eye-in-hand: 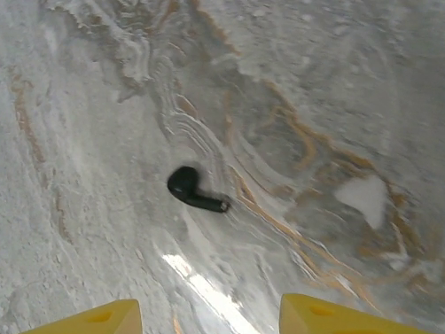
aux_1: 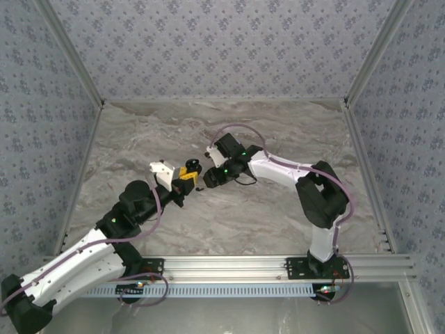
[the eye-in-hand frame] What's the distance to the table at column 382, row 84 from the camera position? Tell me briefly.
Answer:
Estimated at 14 cm.
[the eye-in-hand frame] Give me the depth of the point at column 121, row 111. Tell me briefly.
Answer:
About 19 cm.
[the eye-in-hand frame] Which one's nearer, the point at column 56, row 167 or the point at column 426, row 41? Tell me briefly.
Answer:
The nearer one is the point at column 426, row 41.
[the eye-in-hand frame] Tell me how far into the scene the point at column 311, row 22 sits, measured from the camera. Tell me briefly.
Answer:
Maybe 16 cm.
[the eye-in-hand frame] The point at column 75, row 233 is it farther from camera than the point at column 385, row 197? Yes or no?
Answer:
yes
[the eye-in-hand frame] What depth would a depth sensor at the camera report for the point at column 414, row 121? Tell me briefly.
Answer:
It's roughly 14 cm from the lens.
